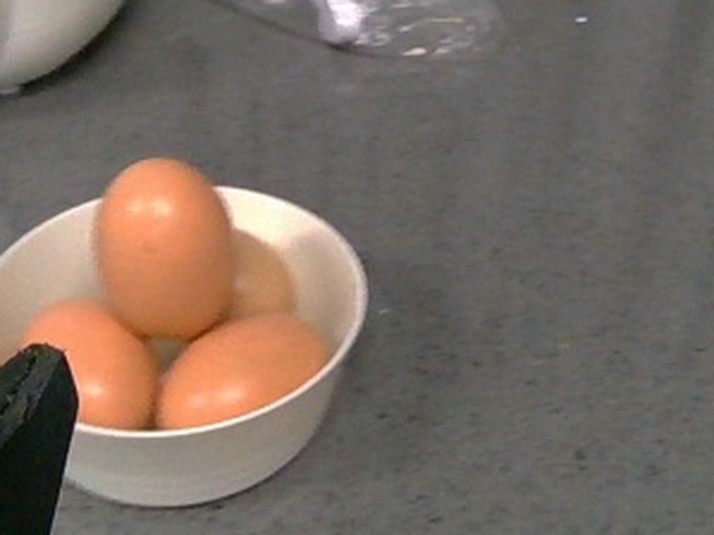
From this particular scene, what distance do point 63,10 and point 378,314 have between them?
23.9 cm

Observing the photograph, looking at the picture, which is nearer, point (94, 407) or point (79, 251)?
point (94, 407)

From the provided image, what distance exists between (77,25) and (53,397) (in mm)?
432

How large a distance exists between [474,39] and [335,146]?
147 mm

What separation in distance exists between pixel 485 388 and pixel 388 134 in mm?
183

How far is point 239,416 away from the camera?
273 millimetres

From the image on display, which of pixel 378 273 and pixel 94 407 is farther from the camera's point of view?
pixel 378 273

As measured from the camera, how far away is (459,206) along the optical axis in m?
0.43

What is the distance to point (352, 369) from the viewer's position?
0.35m

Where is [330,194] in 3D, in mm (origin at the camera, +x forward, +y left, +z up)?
(439, 12, 34)

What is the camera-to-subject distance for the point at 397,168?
459mm

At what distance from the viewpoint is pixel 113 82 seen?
0.52 metres

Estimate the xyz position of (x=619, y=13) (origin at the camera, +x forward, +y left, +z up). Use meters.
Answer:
(0.634, -0.180, 0.174)

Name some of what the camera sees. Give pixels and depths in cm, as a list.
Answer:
- bowl [223, 447]: 26.9 cm

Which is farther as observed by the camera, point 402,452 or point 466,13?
point 466,13

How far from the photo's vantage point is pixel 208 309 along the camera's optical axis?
0.962 feet

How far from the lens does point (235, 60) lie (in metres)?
0.55

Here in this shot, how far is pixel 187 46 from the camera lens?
1.835 ft
